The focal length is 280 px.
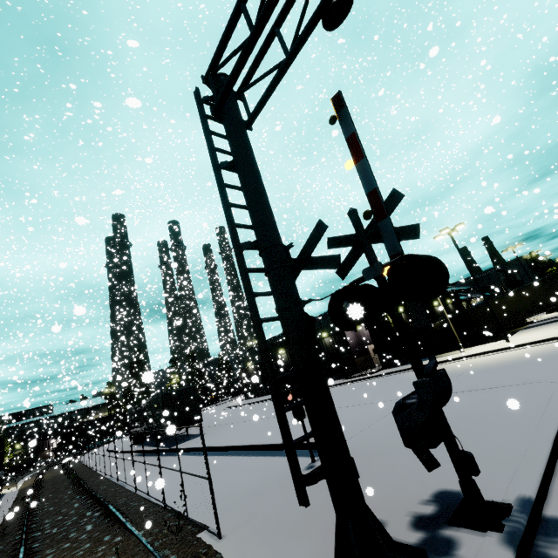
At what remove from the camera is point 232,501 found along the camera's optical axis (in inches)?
296

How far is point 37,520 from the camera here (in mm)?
10898

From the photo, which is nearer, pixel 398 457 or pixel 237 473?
pixel 398 457

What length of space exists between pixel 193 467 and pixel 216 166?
1378cm

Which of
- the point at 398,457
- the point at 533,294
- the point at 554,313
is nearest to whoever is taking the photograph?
the point at 398,457

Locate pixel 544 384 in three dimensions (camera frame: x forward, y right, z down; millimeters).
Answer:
(8867, 8438, 3339)

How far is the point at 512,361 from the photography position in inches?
599

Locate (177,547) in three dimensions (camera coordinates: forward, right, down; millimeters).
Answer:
(5449, -1984, 5236)

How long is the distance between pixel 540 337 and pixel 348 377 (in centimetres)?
1644

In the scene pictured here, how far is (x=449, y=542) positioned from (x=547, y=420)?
454 cm

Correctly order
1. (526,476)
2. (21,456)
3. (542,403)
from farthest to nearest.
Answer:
1. (21,456)
2. (542,403)
3. (526,476)

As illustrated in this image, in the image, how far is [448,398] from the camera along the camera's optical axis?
451 centimetres

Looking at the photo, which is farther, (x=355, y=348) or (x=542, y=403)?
(x=355, y=348)

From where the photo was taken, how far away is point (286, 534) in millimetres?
4883

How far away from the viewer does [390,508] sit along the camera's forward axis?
4.71 meters

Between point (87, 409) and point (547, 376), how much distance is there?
255 ft

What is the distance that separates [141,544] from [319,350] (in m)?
30.8

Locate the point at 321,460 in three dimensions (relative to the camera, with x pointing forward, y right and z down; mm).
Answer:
(3861, 585, 2516)

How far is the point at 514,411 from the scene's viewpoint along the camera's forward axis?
7371mm

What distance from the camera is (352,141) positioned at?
213 inches

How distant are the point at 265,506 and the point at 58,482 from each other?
21.2m

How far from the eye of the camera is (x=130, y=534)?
267 inches

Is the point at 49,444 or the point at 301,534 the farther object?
the point at 49,444
